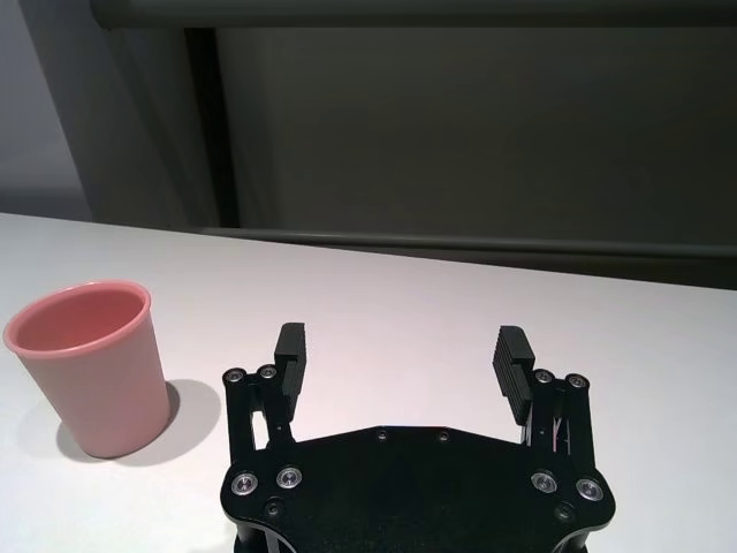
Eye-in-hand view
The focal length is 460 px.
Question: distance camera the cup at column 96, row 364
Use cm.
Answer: 21.8

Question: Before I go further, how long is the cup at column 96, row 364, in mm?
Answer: 98

